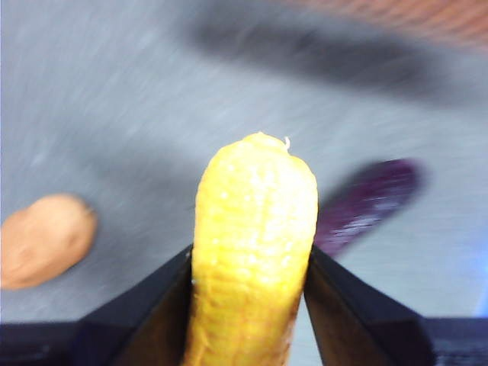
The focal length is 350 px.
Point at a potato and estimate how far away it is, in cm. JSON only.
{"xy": [45, 240], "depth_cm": 26.9}
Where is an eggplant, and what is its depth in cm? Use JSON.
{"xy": [370, 201], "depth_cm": 27.1}
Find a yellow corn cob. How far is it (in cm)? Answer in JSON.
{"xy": [255, 252], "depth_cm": 9.9}
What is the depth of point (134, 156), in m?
0.35
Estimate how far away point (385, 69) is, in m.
0.35
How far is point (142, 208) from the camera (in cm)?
32.7
